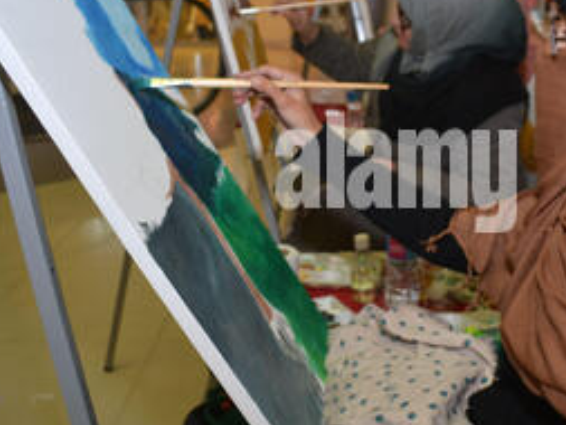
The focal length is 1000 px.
[INFO] the plastic water bottle seen at (401, 276) camera depth: 1.86 m.
[INFO] the paintbrush seen at (249, 83) depth estimate: 1.37 m.
[INFO] point (294, 128) depth (from camera): 1.51 m.
[INFO] point (524, 414) depth value: 1.31 m.
